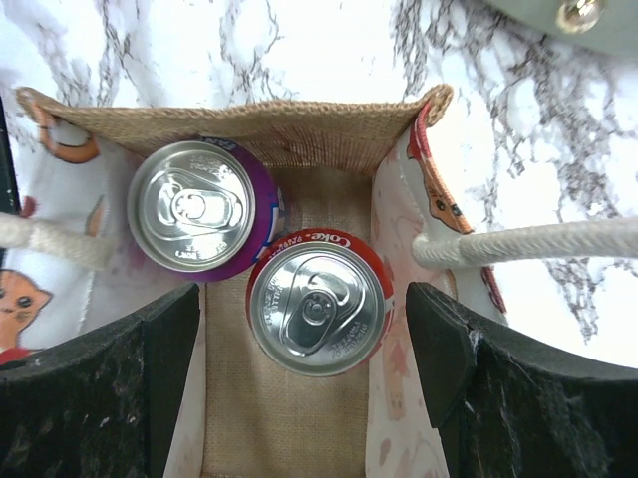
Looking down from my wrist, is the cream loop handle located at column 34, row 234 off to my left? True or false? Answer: true
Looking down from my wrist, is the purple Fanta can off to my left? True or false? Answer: true
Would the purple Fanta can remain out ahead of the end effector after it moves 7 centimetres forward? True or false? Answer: false
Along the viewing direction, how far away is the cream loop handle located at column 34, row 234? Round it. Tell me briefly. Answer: Roughly 13 centimetres from the viewpoint.
